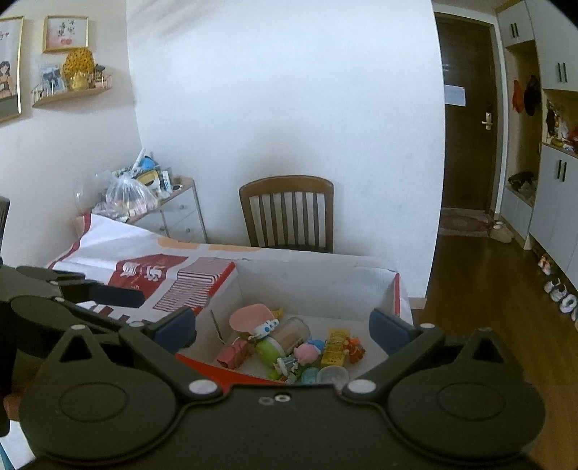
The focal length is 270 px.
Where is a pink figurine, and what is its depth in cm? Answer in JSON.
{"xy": [306, 353], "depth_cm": 34.4}
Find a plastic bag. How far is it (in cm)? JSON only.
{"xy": [129, 196], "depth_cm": 103.4}
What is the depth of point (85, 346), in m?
0.06
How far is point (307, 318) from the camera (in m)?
0.46
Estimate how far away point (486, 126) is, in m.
1.95
